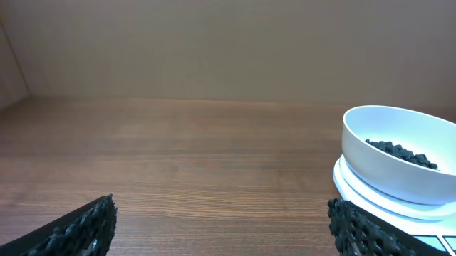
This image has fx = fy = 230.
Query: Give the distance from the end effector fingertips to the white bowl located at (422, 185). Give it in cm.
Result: 25.2 centimeters.
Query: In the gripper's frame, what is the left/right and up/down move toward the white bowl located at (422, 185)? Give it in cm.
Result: 20.4 centimeters to the right / 8.7 centimeters down.
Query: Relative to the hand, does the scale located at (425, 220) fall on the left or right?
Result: Right.
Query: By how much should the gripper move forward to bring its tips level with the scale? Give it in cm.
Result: 12.3 centimeters.
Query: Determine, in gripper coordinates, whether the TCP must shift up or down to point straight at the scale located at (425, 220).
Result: Down.
